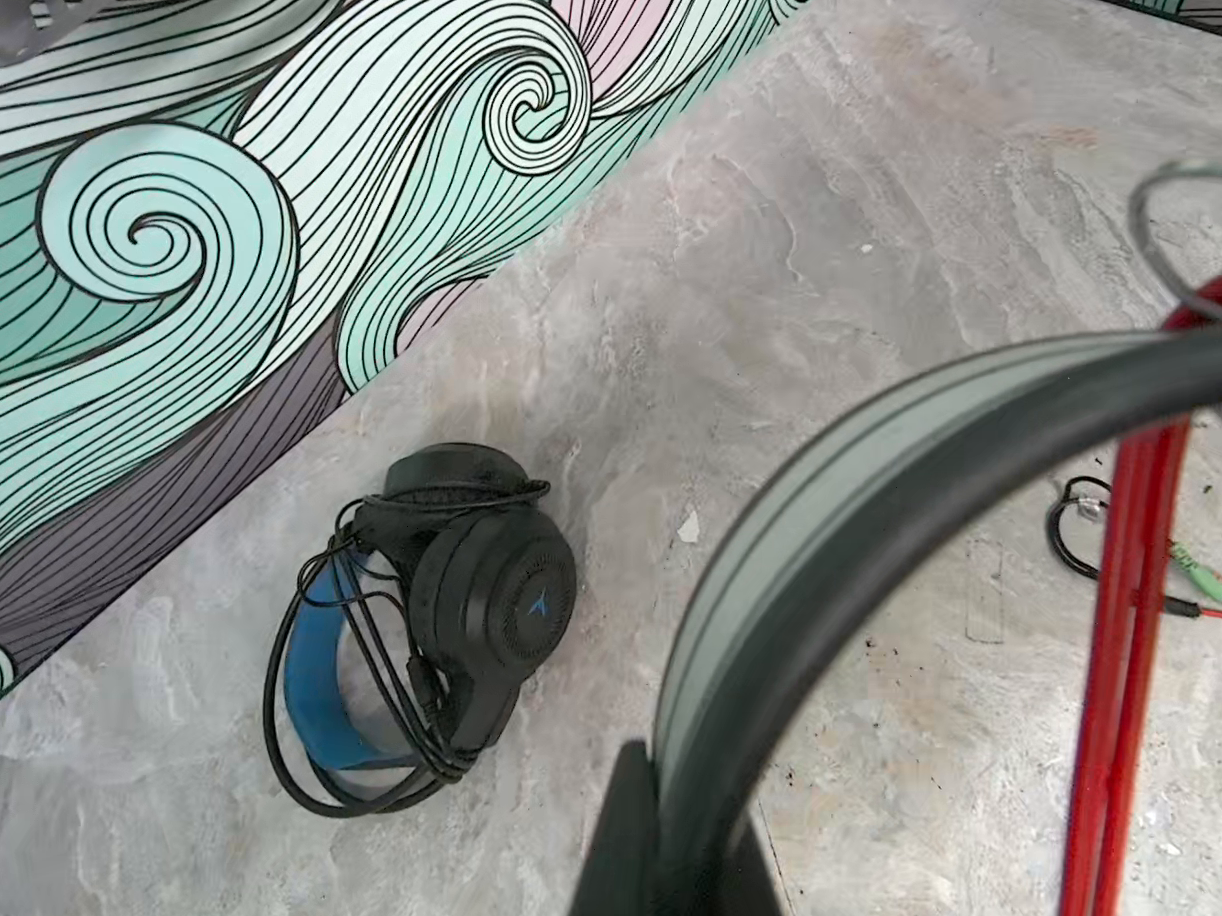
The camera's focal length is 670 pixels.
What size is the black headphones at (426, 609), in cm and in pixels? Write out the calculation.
Real span: about 24.9 cm
Endpoints: (301, 804), (519, 466)
Apparent span = sqrt((519 - 301)^2 + (804 - 466)^2) = 402 px
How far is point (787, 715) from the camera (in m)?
0.064
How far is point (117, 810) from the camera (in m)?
0.467
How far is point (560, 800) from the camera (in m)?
0.393
